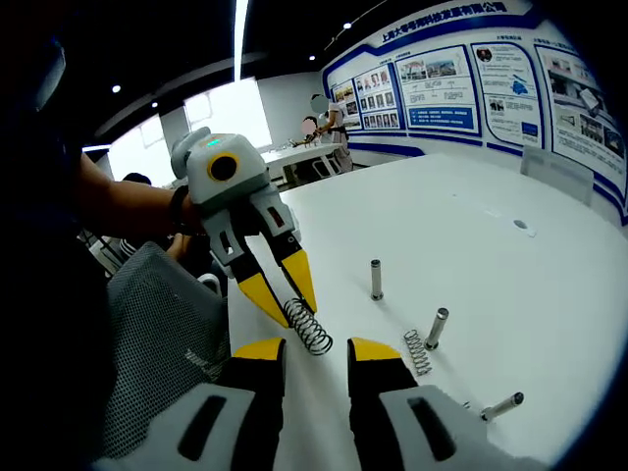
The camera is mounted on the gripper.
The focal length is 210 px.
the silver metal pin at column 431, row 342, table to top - 6 centimetres.
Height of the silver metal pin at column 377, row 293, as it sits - 6 centimetres.
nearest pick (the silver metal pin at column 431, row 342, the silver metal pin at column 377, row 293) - The silver metal pin at column 431, row 342.
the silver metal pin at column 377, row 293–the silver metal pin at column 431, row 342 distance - 10 centimetres.
